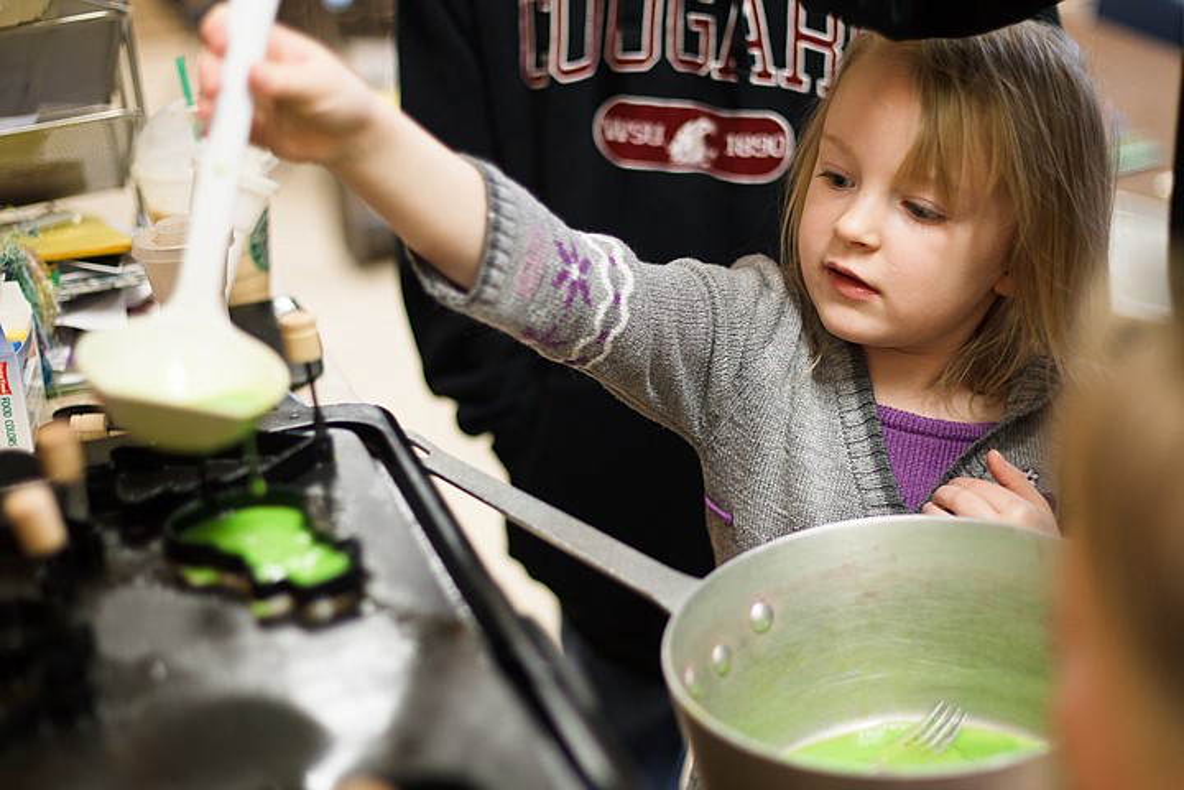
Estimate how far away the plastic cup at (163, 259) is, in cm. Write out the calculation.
Opposite edges: (169, 217), (156, 304)
True size ≈ 7.3 cm
Apparent size = √((169 − 156)² + (304 − 217)²) = 88 px
Focal length ≈ 1310 px
Distance = focal length × true size / apparent size = 1310 × 7.3 / 88 = 108.7 cm
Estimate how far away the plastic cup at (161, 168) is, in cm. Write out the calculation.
Opposite edges: (172, 102), (154, 222)
True size ≈ 11.3 cm
Apparent size = √((172 − 154)² + (222 − 102)²) = 121 px
Distance = focal length × true size / apparent size = 1310 × 11.3 / 121 = 122.3 cm
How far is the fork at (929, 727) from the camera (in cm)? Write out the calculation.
Opposite edges: (915, 748), (960, 707)
True size ≈ 3.8 cm
Apparent size = √((960 − 915)² + (748 − 707)²) = 61 px
Distance = focal length × true size / apparent size = 1310 × 3.8 / 61 = 81.6 cm
